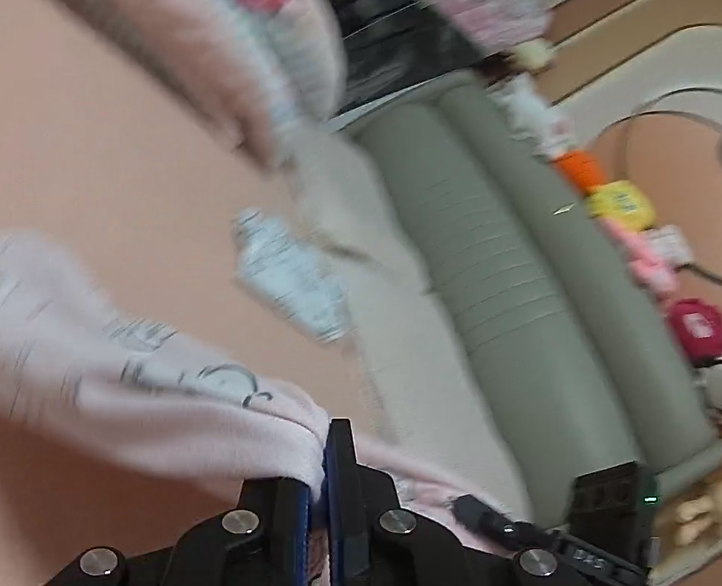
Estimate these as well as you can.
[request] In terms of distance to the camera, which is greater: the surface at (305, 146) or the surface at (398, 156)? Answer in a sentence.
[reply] The farther one is the surface at (398, 156).
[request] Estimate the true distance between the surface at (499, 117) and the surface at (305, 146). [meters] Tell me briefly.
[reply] About 0.69 m.
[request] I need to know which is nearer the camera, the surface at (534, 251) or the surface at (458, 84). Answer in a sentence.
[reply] The surface at (534, 251) sits closer.
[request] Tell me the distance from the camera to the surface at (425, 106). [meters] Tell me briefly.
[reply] Approximately 1.56 m.
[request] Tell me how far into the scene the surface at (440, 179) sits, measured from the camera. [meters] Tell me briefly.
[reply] 1.36 m or so.
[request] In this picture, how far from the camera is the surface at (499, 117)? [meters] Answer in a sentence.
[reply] The camera is 1.40 m from the surface at (499, 117).
